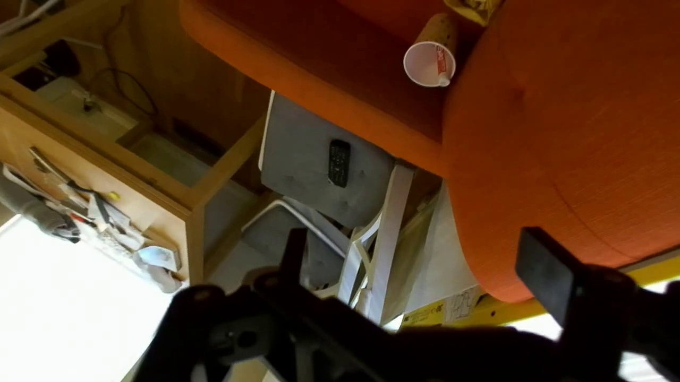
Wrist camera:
measured depth of the paper cup (cm) = 66.6
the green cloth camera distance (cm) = not visible
